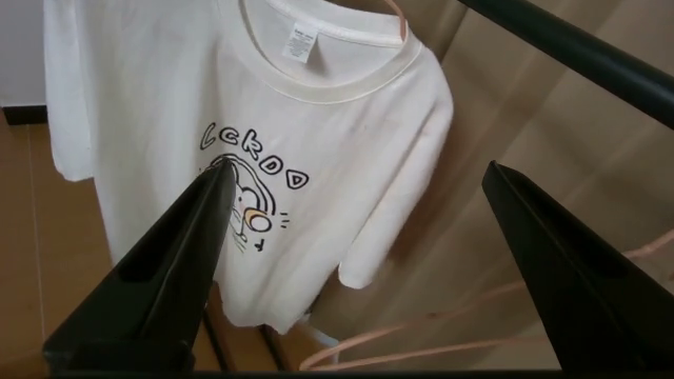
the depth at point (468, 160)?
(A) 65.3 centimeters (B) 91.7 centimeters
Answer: (A) 65.3 centimeters
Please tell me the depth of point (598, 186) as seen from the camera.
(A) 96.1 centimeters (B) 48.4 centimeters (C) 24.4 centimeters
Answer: (B) 48.4 centimeters
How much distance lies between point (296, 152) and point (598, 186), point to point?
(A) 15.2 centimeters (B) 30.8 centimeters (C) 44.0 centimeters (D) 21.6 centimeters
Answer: (C) 44.0 centimeters
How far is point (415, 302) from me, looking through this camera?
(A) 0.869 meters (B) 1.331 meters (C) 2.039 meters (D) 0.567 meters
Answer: (A) 0.869 meters
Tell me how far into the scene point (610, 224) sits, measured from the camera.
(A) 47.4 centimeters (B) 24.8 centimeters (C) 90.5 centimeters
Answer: (A) 47.4 centimeters
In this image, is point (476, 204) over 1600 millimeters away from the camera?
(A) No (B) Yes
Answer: (A) No
